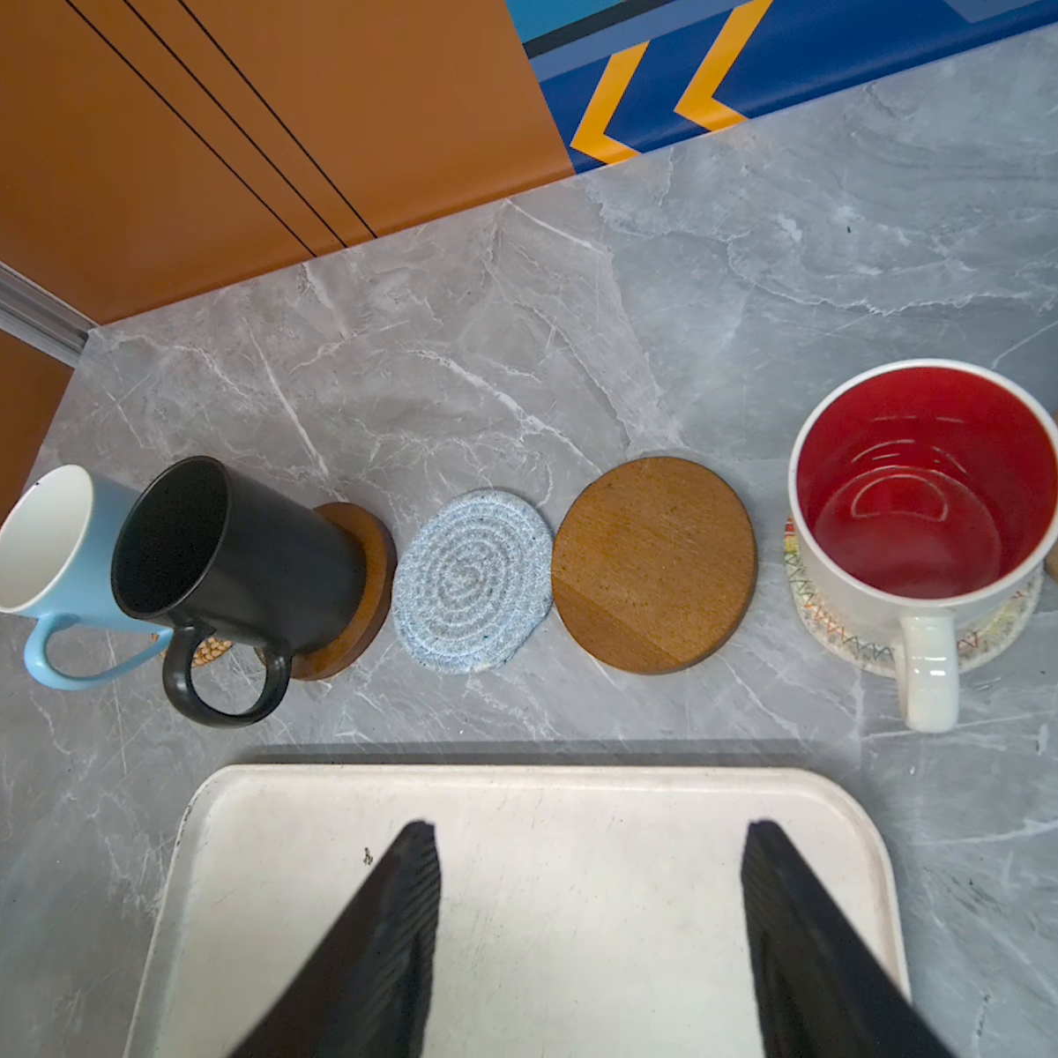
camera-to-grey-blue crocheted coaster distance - 342 mm
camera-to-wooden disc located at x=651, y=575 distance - 302 mm
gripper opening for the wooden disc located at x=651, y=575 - 107 mm
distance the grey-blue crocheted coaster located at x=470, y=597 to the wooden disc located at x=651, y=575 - 110 mm
